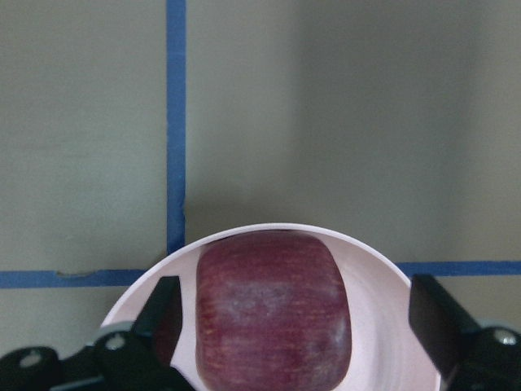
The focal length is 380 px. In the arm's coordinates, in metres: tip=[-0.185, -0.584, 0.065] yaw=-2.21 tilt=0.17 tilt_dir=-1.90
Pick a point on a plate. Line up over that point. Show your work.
Plate: at (389, 360)
Going straight down, the gripper lands at: (294, 286)
Offset right in the picture ≈ 0.072 m
Offset up in the picture ≈ -0.077 m
Picture right, in the arm's axes = (cos(yaw), sin(yaw)) = (cos(-2.21), sin(-2.21)) = (-0.597, -0.803)
Picture up, in the arm's axes = (-sin(yaw), cos(yaw)) = (0.803, -0.597)
Move = offset right · picture right + offset up · picture up = 0.072 · (-0.597, -0.803) + (-0.077) · (0.803, -0.597) = (-0.105, -0.012) m
Goal = tip + move = (-0.185, -0.584) + (-0.105, -0.012) = (-0.290, -0.596) m
Distance to move = √((-0.105)² + (-0.012)²) = 0.106 m
Lined up already (within 0.02 m)? 0.106 ≥ 0.02, so no
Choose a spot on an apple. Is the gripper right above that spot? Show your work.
Apple: at (273, 322)
Going straight down, the gripper lands at: (294, 286)
Offset right in the picture ≈ -0.011 m
Offset up in the picture ≈ -0.008 m
Picture right, in the arm's axes = (cos(yaw), sin(yaw)) = (cos(-2.21), sin(-2.21)) = (-0.597, -0.803)
Picture up, in the arm's axes = (-sin(yaw), cos(yaw)) = (0.803, -0.597)
Move = offset right · picture right + offset up · picture up = -0.011 · (-0.597, -0.803) + (-0.008) · (0.803, -0.597) = (0.000, 0.014) m
Goal = tip + move = (-0.185, -0.584) + (0.000, 0.014) = (-0.185, -0.570) m
Distance to move = √(0.000² + 0.014²) = 0.014 m
Lined up (within 0.02 m)? 0.014 < 0.02, so yes
